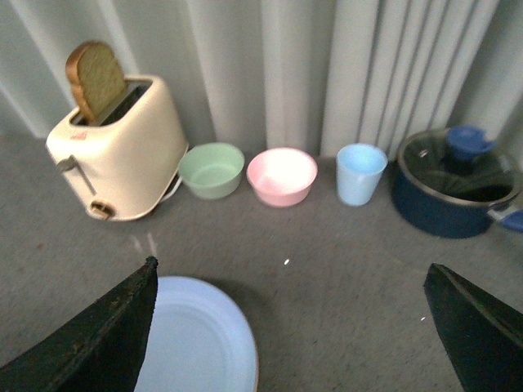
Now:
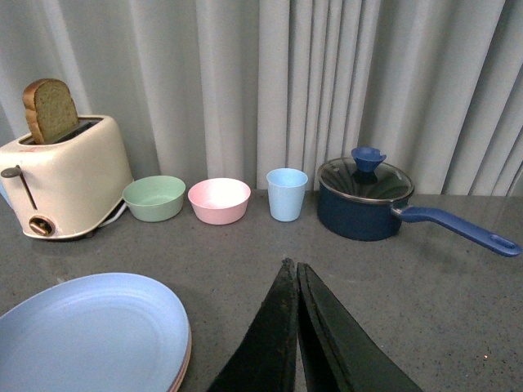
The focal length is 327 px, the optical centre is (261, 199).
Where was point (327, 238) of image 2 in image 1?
[401, 230]
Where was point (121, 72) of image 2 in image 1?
[168, 21]
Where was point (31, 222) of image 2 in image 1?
[92, 206]
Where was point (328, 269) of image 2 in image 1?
[401, 274]
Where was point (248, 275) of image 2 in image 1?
[312, 276]
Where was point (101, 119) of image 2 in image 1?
[150, 83]
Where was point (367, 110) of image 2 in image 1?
[473, 69]
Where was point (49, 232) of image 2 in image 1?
[110, 214]
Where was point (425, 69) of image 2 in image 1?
out of view
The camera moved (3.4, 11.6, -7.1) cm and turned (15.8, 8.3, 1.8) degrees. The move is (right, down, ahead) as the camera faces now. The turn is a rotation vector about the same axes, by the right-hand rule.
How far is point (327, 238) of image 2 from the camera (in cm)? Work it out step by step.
Match in image 1: (401, 230)
Lens distortion: small
With the camera's turn undone = (401, 230) rotated by (-15.8, -8.3, -1.8) degrees = (357, 318)
Disparity in y = 318 − 238 = 80 px
Pixels from centre = 318 − 199 = 119 px
Depth = (focal length × move down − pixels from centre × move ahead) / disparity = (327 × 11.6 − 119 × (-7.1)) / 80 = (3793.2 − (-844.9)) / 80 = 4638.1 / 80 = 58.0 cm
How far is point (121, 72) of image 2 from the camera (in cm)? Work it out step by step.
Match in image 1: (168, 21)
Lens distortion: small
With the camera's turn undone = (168, 21) rotated by (-15.8, -8.3, -1.8) degrees = (123, 123)
Disparity in y = 123 − 72 = 51 px
Pixels from centre = 123 − 199 = -76 px
Depth = (focal length × move down − pixels from centre × move ahead) / disparity = (327 × 11.6 − (-76) × (-7.1)) / 51 = (3793.2 − 539.6) / 51 = 3253.6 / 51 = 63.8 cm
